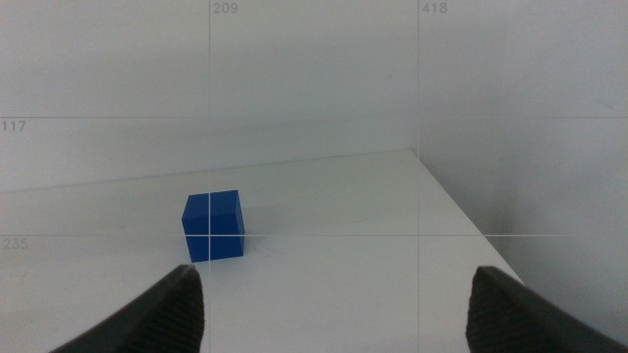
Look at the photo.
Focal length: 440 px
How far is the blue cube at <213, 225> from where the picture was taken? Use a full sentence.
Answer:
In this image, the depth of the blue cube at <213, 225> is roughly 43.3 centimetres.
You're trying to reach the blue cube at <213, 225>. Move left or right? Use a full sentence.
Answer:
Horizontally, the blue cube at <213, 225> is offset from the gripper to the left.
